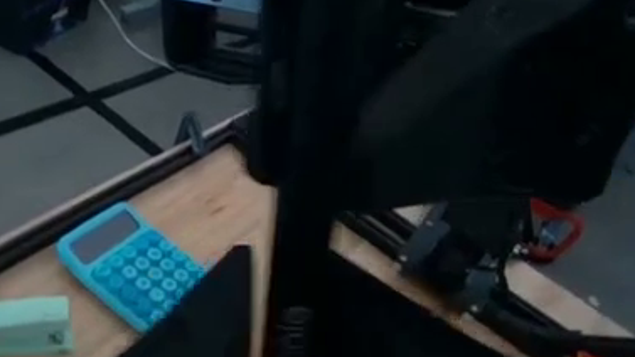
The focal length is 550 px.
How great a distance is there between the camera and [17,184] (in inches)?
66.38

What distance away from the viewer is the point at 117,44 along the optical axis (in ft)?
8.438

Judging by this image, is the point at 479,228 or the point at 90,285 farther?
the point at 479,228

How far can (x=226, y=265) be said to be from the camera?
0.310ft

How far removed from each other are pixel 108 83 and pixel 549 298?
2016 mm

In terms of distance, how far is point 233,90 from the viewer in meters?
2.671

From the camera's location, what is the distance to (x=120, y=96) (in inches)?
89.29

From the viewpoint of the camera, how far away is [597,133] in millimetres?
117

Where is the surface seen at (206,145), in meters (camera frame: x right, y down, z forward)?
(-0.167, -0.049, 0.796)

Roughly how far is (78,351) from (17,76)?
197.5cm

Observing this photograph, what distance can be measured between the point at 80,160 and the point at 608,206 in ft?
9.188

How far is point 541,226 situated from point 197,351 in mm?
2591

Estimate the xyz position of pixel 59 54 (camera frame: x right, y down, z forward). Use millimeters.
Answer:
(-1160, -560, 2316)

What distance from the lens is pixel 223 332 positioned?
69mm

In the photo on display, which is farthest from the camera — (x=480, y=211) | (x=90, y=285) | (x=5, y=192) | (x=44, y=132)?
(x=44, y=132)

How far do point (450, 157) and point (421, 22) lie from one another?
0.057 metres

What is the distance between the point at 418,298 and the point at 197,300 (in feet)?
2.284

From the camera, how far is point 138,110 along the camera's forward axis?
2.244m

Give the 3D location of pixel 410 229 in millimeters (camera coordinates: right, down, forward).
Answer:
(130, 75, 818)

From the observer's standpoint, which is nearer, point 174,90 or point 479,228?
point 479,228

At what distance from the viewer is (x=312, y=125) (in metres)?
0.079

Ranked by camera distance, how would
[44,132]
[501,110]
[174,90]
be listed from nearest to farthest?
[501,110]
[44,132]
[174,90]
